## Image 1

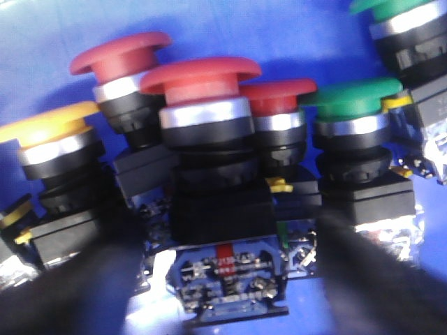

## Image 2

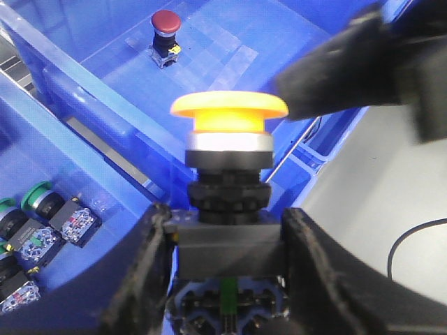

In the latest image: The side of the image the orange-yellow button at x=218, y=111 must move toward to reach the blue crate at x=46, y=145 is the left.
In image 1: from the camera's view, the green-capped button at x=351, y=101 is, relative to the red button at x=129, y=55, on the right.
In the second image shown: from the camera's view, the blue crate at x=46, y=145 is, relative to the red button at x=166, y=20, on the left.
